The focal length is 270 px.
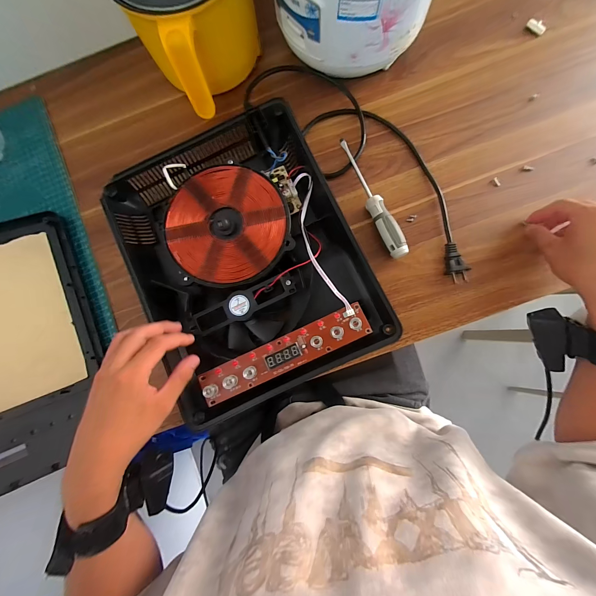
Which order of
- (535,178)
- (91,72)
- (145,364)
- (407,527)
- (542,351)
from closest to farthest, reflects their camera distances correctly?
(407,527), (145,364), (542,351), (535,178), (91,72)

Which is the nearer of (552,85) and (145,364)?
(145,364)

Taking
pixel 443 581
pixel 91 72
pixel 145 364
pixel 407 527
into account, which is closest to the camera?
pixel 443 581

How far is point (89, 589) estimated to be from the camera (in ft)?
0.854

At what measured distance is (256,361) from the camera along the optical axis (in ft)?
1.073

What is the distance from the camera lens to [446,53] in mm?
402

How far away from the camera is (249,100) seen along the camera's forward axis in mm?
378

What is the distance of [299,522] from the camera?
23.0cm

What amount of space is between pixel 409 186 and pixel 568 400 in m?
0.322

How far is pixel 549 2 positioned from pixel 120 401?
766 millimetres

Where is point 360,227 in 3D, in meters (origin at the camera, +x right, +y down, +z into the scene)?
(0.086, -0.098, 0.378)

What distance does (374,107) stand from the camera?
1.307ft

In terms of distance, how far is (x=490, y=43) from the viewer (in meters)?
0.401

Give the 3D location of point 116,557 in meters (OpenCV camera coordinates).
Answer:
(-0.181, 0.258, 0.272)

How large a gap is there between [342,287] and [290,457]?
0.215 meters

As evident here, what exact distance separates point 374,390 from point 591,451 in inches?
10.35

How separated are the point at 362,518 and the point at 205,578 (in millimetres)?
146

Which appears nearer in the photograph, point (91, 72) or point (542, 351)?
point (542, 351)

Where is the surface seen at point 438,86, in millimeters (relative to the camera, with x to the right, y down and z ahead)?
(206, -309, 399)

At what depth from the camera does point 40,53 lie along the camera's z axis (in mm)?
597

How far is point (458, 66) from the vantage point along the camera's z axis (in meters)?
0.399

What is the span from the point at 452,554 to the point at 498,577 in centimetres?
2.4

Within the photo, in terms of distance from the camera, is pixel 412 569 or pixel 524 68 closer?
pixel 412 569
